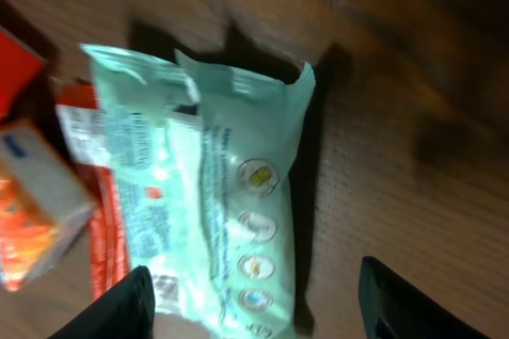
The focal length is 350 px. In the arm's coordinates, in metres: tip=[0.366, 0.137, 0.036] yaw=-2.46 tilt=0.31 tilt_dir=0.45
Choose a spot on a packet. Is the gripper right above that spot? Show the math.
Packet: at (24, 209)
Where the gripper would land: (268, 245)
Error right in the picture ≈ -0.099 m
Error up in the picture ≈ 0.000 m
Picture right, in the arm's axes = (cos(yaw), sin(yaw)) = (cos(-2.46), sin(-2.46)) = (-0.777, -0.630)
Picture up, in the arm's axes = (-sin(yaw), cos(yaw)) = (0.630, -0.777)
Move = error right × picture right + error up × picture up = -0.099 × (-0.777, -0.630) + 0.000 × (0.630, -0.777) = (0.077, 0.062) m
New position = tip + move = (0.366, 0.137) + (0.077, 0.062) = (0.443, 0.199) m
Distance to move = √(0.077² + 0.062²) = 0.099 m
Lined up (within 0.02 m)? 0.099 ≥ 0.02, so no
